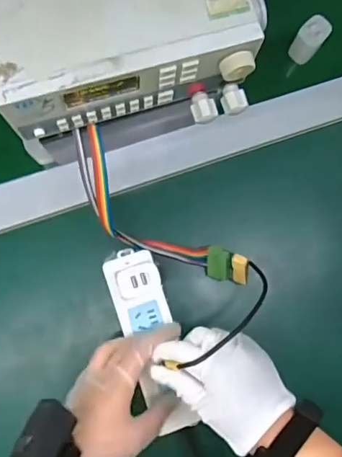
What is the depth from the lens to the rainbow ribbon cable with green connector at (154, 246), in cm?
51.1
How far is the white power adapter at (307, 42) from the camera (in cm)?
60.2
